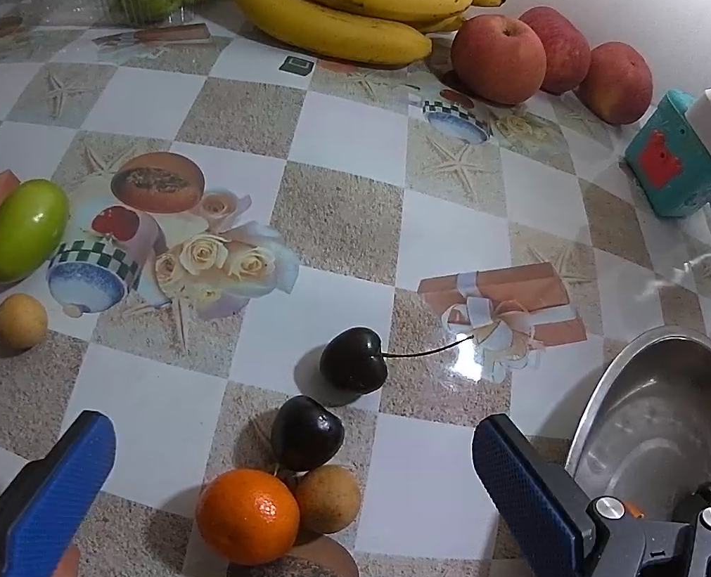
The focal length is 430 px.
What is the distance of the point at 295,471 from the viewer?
154mm

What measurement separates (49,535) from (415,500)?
14.4cm

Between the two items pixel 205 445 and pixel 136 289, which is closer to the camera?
pixel 205 445

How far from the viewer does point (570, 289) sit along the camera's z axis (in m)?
0.233

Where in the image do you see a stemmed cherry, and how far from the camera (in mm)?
(354,359), 168 mm

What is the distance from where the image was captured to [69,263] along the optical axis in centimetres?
17.6

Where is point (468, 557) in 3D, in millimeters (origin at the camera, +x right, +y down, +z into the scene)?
(54, 118, 160)

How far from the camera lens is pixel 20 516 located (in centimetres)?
5.3

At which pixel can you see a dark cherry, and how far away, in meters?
[308,433], 0.148 meters

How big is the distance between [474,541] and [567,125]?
0.312 metres

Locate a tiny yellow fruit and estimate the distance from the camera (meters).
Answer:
(21,322), 0.141 meters

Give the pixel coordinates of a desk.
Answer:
[113, 390]

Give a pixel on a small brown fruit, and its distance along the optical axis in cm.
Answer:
(329,500), 14.1 cm

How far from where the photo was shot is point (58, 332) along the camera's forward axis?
16.2 centimetres

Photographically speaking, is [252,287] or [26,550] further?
[252,287]

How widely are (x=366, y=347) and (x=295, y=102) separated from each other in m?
0.163

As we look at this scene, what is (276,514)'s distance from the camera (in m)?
0.127

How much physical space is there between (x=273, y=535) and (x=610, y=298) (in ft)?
0.757

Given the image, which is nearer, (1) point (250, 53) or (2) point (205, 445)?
(2) point (205, 445)

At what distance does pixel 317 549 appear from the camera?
15.0 cm

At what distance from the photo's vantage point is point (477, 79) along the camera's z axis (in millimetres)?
278

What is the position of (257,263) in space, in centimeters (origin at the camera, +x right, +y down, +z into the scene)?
(-4.6, -1.2, 19.8)
